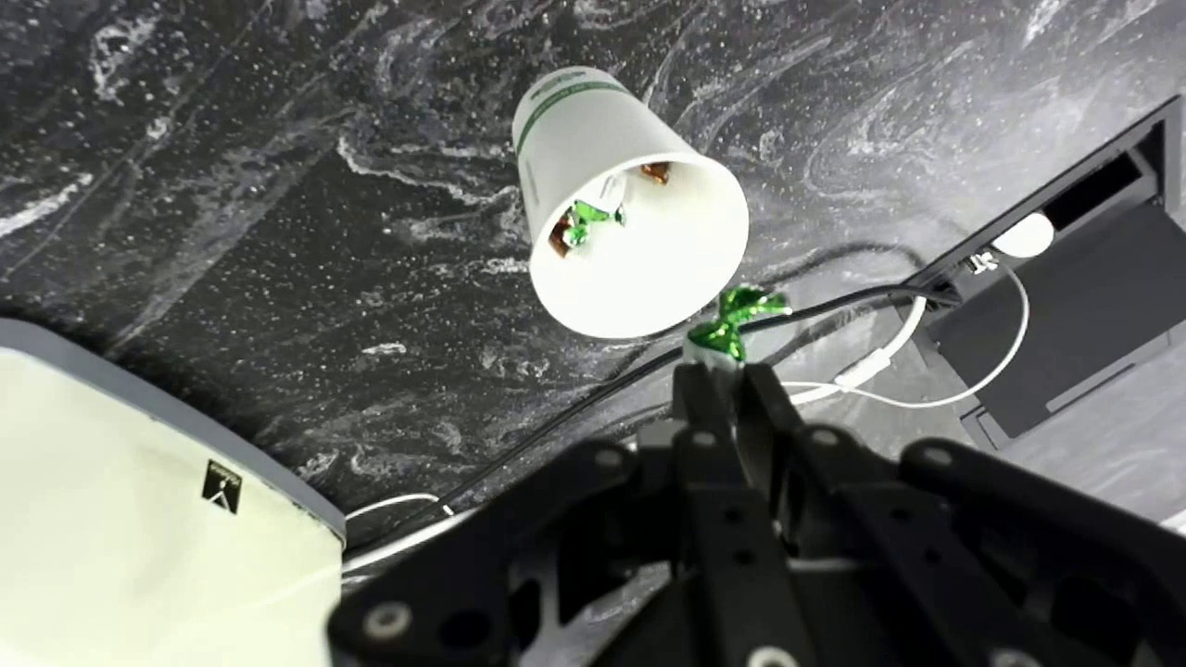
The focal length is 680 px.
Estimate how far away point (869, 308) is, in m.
0.525
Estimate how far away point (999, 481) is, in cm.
11.3
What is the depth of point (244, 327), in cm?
36.4
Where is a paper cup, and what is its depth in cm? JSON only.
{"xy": [632, 281], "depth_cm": 29.5}
